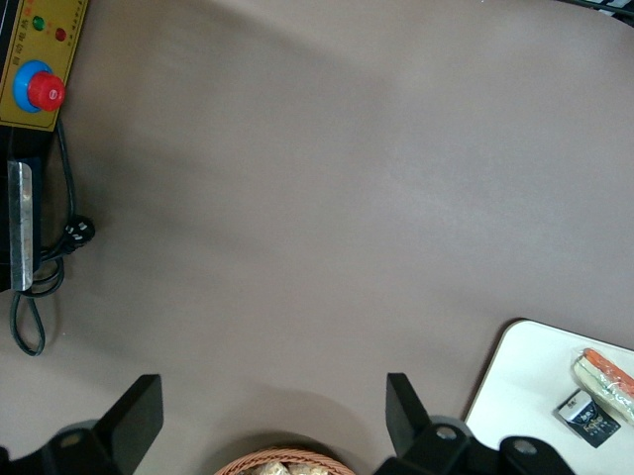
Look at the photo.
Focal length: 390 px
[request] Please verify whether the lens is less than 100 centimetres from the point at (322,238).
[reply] Yep.
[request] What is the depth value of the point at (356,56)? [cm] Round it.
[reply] 49
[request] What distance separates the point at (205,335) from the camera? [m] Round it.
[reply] 0.55
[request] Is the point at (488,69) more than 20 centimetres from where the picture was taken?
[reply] Yep.
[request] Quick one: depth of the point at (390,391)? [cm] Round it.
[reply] 13
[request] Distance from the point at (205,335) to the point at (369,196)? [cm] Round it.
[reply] 31
